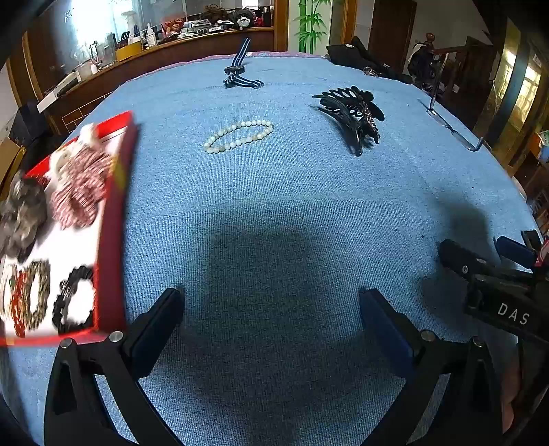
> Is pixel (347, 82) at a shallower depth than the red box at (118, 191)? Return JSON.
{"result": false}
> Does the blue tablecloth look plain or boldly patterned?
It looks plain, with a fine woven texture.
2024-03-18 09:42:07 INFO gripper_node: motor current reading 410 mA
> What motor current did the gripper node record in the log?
The gripper node recorded a motor current of 410 mA.
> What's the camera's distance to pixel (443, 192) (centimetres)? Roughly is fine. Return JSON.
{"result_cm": 16}
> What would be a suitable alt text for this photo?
Black gripper fingers reach over a blue-covered table with hair accessories and a red-edged tray of scrunchies and bracelets.
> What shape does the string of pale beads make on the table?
It makes a curved arc, like an open loop.
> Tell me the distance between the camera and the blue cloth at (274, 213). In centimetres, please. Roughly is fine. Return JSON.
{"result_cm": 14}
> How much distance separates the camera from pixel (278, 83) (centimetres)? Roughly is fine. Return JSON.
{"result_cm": 29}
